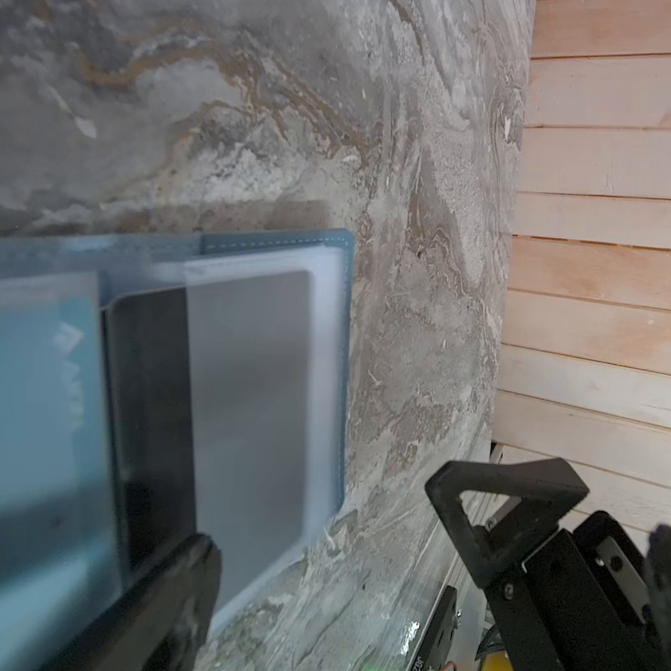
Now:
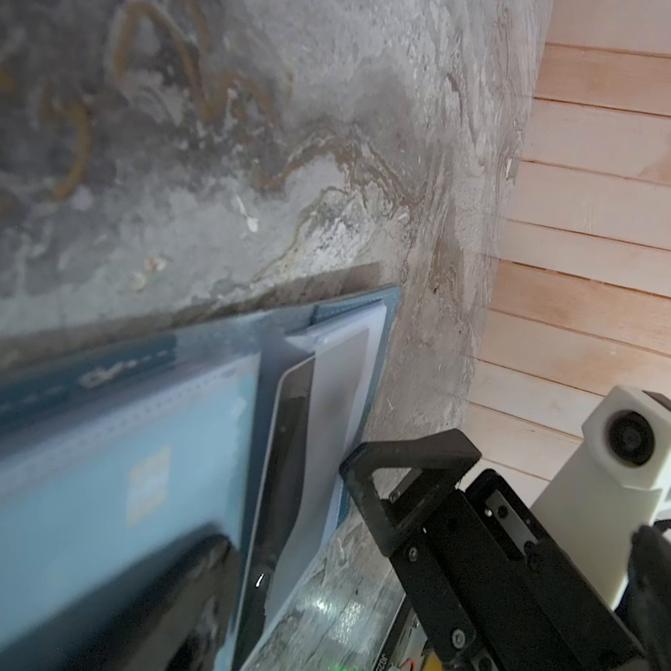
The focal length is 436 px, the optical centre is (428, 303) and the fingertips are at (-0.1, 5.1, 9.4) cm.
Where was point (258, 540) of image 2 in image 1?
[141, 501]
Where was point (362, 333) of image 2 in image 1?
[291, 276]
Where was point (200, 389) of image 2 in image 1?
out of view
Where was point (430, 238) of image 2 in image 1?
[400, 191]
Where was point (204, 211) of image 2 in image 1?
out of view
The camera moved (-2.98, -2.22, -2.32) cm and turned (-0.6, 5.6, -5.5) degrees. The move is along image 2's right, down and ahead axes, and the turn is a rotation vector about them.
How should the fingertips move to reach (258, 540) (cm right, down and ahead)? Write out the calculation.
In image 1: (141, 501)
Lens distortion: small
Corrected for the turn = (141, 501) rotated by (0.6, -5.6, 5.5) degrees = (58, 478)
Parallax in x = 58 - 258 = -200 px
Pixels from centre = 58 - 428 = -370 px
Depth = (focal length · move right - pixels from centre · move ahead) / parallax = (436 · (-2.98) - (-370) · (-2.32)) / (-200) = (-1299.28 - 858.4) / (-200) = -2157.68 / (-200) = 10.8 cm
Right of the camera ≈ -4.2 cm
Down from the camera ≈ 5.5 cm
From the fingertips = (right, down, depth) - fingertips = (-4.2, 5.5, 10.8) - (-0.1, 5.1, 9.4) = (-4.1, 0.4, 1.4) cm
Between the fingers? maybe
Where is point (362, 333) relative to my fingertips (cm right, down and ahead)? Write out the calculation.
In image 1: (291, 276)
Lens distortion: small
Corrected for the turn = (291, 276) rotated by (0.6, -5.6, 5.5) degrees = (246, 255)
Parallax in x = 246 - 362 = -116 px
Pixels from centre = 246 - 428 = -182 px
Depth = (focal length · move right - pixels from centre · move ahead) / parallax = (436 · (-2.98) - (-182) · (-2.32)) / (-116) = (-1299.28 - 422.24) / (-116) = -1721.52 / (-116) = 14.8 cm
Right of the camera = (x - centre x) · depth / focal length = (362 - 428) · 14.8 / 436 = -2.2 cm
Down from the camera = (y - centre y) · depth / focal length = (333 - 303) · 14.8 / 436 = 1.0 cm
From the fingertips = (right, down, depth) - fingertips = (-2.2, 1.0, 14.8) - (-0.1, 5.1, 9.4) = (-2.1, -4.1, 5.4) cm
Between the fingers? no
